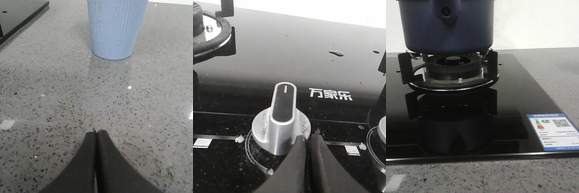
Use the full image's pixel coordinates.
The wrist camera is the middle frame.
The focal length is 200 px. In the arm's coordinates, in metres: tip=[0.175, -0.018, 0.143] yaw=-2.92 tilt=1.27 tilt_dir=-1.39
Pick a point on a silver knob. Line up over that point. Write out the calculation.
Silver knob: pixel (282, 121)
Where the gripper would land: (299, 183)
Gap right in the picture ≈ -0.017 m
Gap up in the picture ≈ 0.017 m
Picture right, in the arm's axes = (cos(yaw), sin(yaw)) = (cos(-2.92), sin(-2.92)) = (-0.976, -0.220)
Picture up, in the arm's axes = (-sin(yaw), cos(yaw)) = (0.220, -0.976)
Move = gap right × picture right + gap up × picture up = -0.017 × (-0.976, -0.220) + 0.017 × (0.220, -0.976) = (0.020, -0.013) m
Goal = tip + move = (0.175, -0.018) + (0.020, -0.013) = (0.195, -0.031) m
Distance to move = √(0.020² + (-0.013)²) = 0.024 m
Lined up before the move (within 0.02 m)? 0.024 ≥ 0.02, so no
